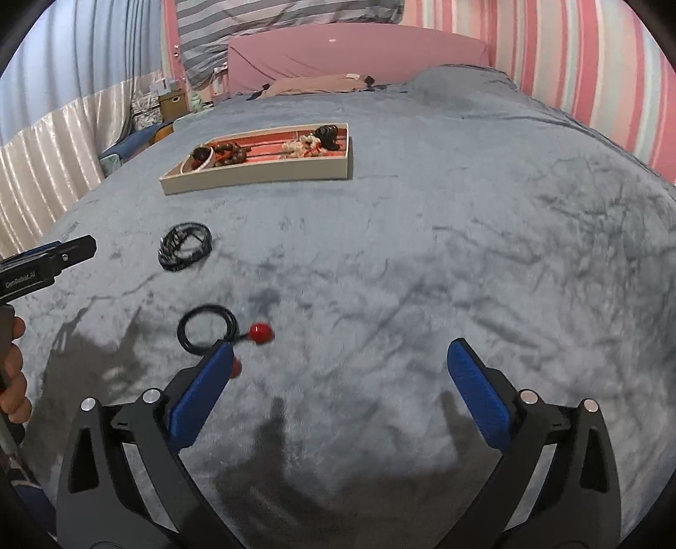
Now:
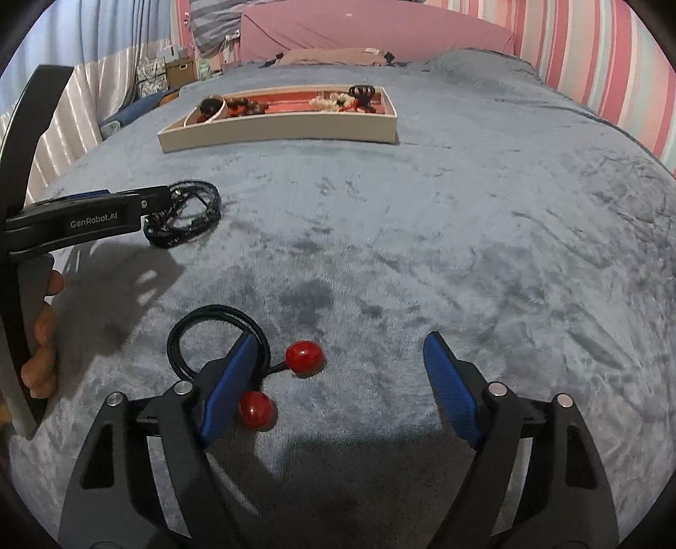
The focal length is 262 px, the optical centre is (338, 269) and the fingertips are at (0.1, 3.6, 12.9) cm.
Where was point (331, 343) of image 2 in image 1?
[277, 325]
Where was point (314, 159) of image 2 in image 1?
[279, 201]
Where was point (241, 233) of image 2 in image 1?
[225, 260]
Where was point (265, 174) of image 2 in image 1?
[243, 216]
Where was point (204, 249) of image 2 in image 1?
[201, 271]
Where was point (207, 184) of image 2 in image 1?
[201, 225]
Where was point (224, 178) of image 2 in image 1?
[213, 220]
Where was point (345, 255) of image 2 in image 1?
[291, 271]
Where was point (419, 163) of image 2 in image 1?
[363, 195]
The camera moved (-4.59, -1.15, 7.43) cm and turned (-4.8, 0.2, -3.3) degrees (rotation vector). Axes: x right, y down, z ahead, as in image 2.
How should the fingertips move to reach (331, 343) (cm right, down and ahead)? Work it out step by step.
Match in image 1: (277, 325)
Lens distortion: small
With the camera's turn undone = (277, 325) rotated by (4.8, -0.2, 3.3) degrees = (274, 299)
Shift in x = 274 − 331 = -57 px
Pixels from centre = 274 − 338 = -64 px
Depth = (focal length × move right − pixels from centre × move ahead) / shift = (262 × (-4.59) − (-64) × 7.43) / (-57) = (-1202.58 − (-475.52)) / (-57) = -727.06 / (-57) = 12.8 cm
Right of the camera = (x − centre x) × depth / focal length = (331 − 338) × 12.8 / 262 = -0.3 cm
Down from the camera = (y − centre y) × depth / focal length = (343 − 269) × 12.8 / 262 = 3.6 cm
Offset = (right, down, depth) − fingertips = (-0.3, 3.6, 12.8) − (0.1, 3.6, 12.9) = (-0.4, 0.0, -0.1) cm
Between the fingers? yes
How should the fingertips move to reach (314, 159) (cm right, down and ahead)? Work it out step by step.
Match in image 1: (279, 201)
Lens distortion: small
With the camera's turn undone = (279, 201) rotated by (4.8, -0.2, 3.3) degrees = (281, 173)
Shift in x = 281 − 314 = -33 px
Pixels from centre = 281 − 338 = -57 px
Depth = (focal length × move right − pixels from centre × move ahead) / shift = (262 × (-4.59) − (-57) × 7.43) / (-33) = (-1202.58 − (-423.51)) / (-33) = -779.07 / (-33) = 23.6 cm
Right of the camera ≈ -2.3 cm
Down from the camera ≈ -10.5 cm
Offset = (right, down, depth) − fingertips = (-2.3, -10.5, 23.6) − (0.1, 3.6, 12.9) = (-2.4, -14.1, 10.7) cm
Between the fingers? no
